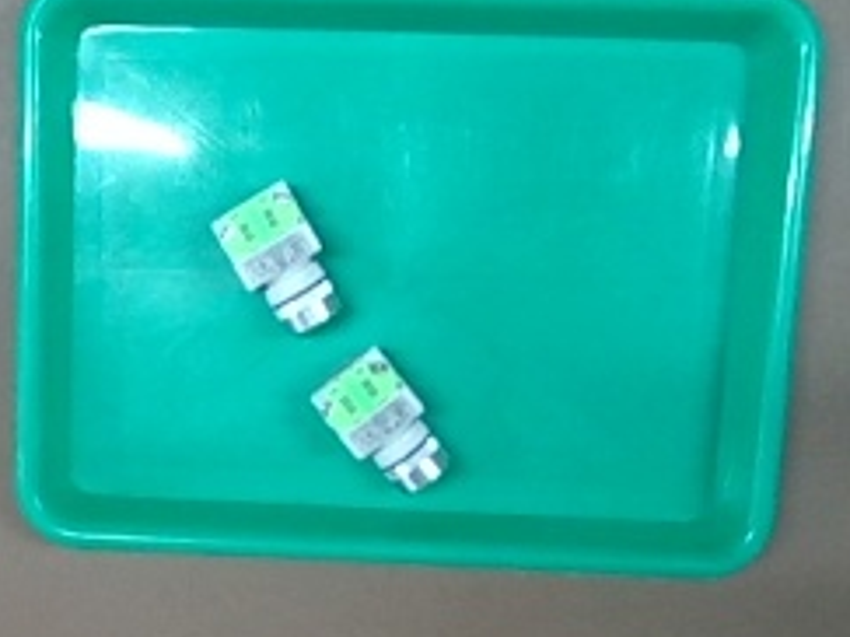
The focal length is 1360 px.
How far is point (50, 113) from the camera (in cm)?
59.4
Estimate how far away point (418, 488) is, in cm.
61.2
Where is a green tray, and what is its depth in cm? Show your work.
Location: (550, 176)
Opposite edges: (23, 260), (799, 281)
Size in the image = sqrt((799 - 23)^2 + (281 - 260)^2) = 776 px
True size: about 33.6 cm
Depth = focal length * true size / size in the image = 1360 * 33.6 / 776 = 58.9 cm
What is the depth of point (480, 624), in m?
0.64
